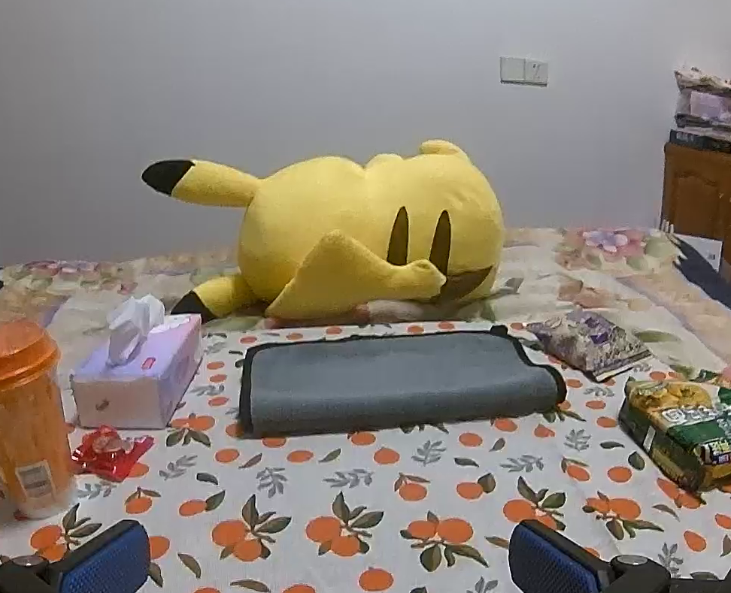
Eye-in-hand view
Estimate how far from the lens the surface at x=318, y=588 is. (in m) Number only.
0.303

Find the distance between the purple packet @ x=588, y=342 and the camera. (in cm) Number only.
60.2

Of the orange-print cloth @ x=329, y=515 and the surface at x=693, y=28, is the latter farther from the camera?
Yes.

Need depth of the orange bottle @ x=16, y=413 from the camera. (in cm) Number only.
32.2

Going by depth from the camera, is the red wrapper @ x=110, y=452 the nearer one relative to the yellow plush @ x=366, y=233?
Yes.

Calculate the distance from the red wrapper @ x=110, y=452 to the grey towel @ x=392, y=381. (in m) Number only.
0.267

